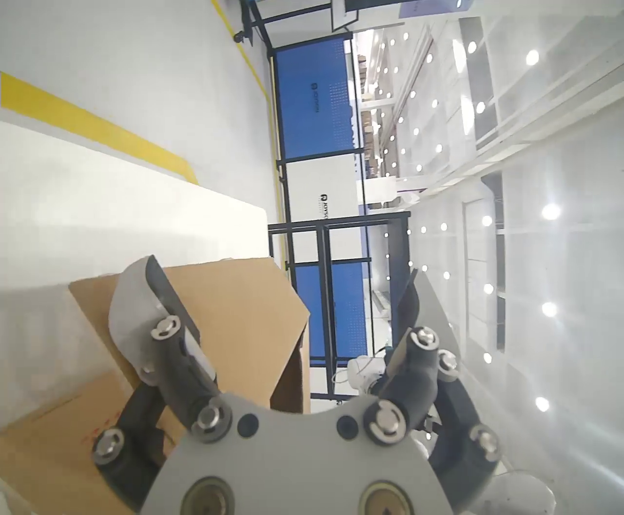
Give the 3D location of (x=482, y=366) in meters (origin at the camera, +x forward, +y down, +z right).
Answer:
(5.110, 2.407, 4.213)

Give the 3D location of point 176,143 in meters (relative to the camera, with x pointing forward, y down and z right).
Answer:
(1.222, -0.635, -0.654)

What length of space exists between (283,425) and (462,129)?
602.7 cm

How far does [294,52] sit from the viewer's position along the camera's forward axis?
2.890m

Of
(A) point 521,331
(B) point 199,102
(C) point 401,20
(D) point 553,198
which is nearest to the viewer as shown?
(B) point 199,102

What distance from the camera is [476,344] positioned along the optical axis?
5265 mm

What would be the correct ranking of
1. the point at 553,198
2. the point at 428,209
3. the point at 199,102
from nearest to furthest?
1. the point at 199,102
2. the point at 553,198
3. the point at 428,209

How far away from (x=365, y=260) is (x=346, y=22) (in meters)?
2.546

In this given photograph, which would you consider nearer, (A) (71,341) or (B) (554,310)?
(A) (71,341)

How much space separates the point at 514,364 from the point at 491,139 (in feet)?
14.490

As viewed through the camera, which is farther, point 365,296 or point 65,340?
point 365,296

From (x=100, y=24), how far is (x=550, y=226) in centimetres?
582.0

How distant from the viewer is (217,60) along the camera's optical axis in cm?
169.1

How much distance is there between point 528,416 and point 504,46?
21.488 feet

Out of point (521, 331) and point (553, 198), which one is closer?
point (553, 198)

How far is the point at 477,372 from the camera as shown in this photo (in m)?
5.245

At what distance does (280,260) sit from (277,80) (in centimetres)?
235.2

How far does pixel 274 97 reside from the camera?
2.989 meters

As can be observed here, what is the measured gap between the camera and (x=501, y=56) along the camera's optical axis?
3.413 meters

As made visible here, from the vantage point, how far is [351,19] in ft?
7.168

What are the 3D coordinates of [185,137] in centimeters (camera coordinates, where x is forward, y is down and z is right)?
(129.5, -70.6, -64.0)

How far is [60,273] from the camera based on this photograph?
0.572 ft

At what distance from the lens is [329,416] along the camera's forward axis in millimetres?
57
